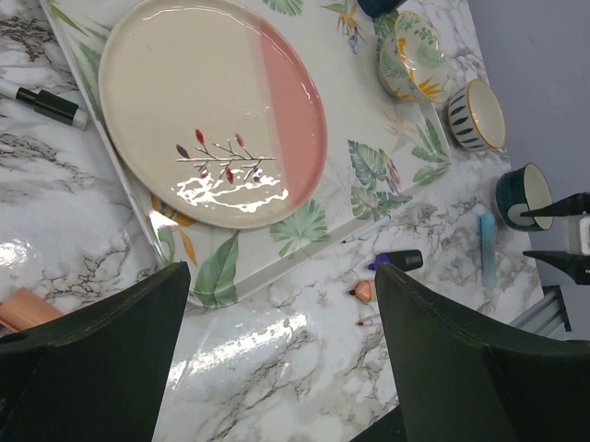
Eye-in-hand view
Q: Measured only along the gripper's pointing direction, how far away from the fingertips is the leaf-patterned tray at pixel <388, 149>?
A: ~286mm
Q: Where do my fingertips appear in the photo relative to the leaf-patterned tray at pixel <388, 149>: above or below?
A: below
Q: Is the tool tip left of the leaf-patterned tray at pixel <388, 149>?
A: yes
